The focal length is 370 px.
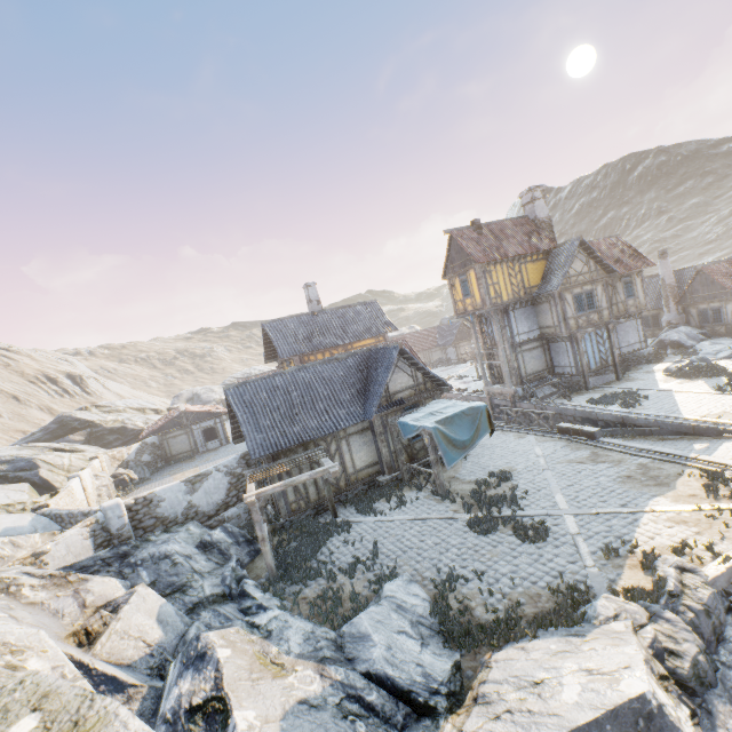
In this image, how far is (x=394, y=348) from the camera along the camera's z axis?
1767 centimetres

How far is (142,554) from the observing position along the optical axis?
1216 centimetres

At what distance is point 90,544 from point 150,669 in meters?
7.73

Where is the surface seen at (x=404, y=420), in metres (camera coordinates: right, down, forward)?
(1.68, 2.39, 16.08)

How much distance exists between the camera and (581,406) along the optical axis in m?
21.3

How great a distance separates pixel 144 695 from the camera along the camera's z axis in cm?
663

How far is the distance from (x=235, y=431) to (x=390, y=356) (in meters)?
8.74

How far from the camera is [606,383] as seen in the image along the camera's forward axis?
25.0 m

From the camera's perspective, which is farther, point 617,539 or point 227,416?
point 227,416

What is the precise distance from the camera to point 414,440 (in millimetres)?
18250

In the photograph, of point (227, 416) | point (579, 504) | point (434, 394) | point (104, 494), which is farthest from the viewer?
point (227, 416)

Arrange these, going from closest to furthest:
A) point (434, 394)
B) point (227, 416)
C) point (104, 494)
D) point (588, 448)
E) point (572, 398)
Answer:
point (588, 448), point (434, 394), point (572, 398), point (104, 494), point (227, 416)

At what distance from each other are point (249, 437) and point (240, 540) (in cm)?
393

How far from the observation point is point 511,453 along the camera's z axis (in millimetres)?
17500

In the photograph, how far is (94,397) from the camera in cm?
6525

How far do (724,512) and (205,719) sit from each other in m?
13.2

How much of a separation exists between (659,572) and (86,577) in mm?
14994

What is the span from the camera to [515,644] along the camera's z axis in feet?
25.2

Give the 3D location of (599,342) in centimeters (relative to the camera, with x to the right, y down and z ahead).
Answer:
(1605, -161, 2511)

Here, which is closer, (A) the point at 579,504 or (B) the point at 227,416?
(A) the point at 579,504

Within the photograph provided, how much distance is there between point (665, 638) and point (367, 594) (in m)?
6.75

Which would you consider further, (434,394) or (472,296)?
(472,296)

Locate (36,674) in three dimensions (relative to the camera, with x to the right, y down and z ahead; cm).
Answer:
(-426, 398, 473)
